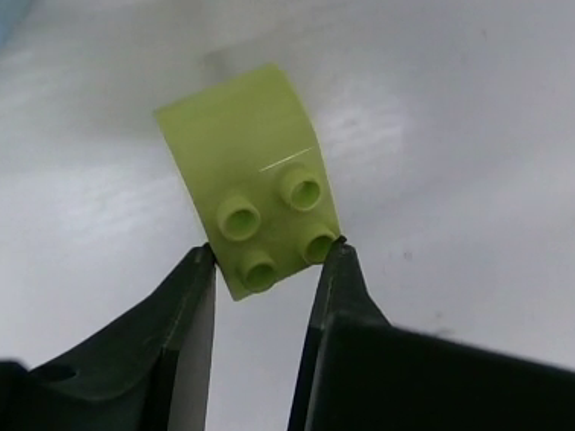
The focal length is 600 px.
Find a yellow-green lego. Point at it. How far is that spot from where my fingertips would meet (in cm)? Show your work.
Where the fingertips would meet: pixel (229, 264), depth ~ 14.9 cm
Yellow-green lego: pixel (242, 139), depth ~ 13.8 cm
Forward = object depth - fingertip depth = 13.8 - 14.9 = -1.1 cm
Right of the fingertips ~ 0.3 cm
Down from the fingertips ~ -3.0 cm
Straight-line distance = sqrt(forward**2 + right**2 + down**2) = sqrt((-1.1)**2 + 0.3**2 + (-3.0)**2) = 3.2 cm
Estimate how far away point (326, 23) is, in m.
0.169
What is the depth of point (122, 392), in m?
0.063
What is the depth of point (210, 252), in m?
0.141
